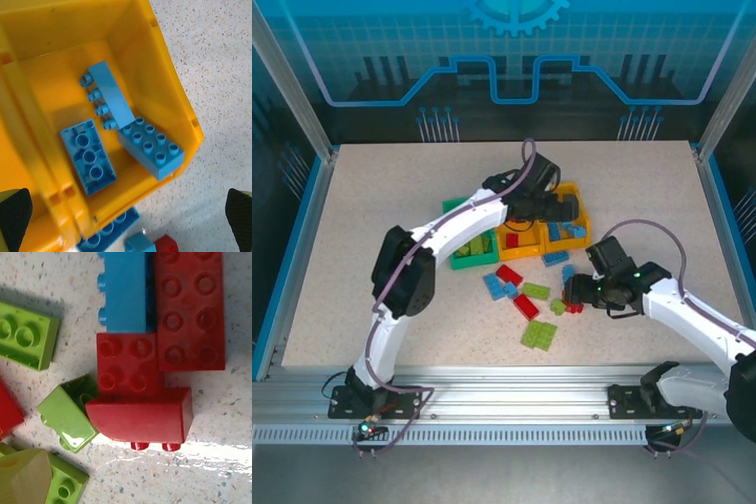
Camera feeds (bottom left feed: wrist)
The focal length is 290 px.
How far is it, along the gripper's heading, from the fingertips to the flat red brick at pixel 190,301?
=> about 6.2cm
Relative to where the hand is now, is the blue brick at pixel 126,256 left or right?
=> left
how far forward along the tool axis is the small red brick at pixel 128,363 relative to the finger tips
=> about 5.9cm
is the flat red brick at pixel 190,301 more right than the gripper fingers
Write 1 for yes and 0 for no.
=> 1
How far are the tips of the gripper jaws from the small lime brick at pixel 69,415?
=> about 6.6cm
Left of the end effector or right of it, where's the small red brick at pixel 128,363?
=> left
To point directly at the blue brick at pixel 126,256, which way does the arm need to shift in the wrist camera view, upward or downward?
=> up
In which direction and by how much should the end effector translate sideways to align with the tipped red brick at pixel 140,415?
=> 0.7cm left
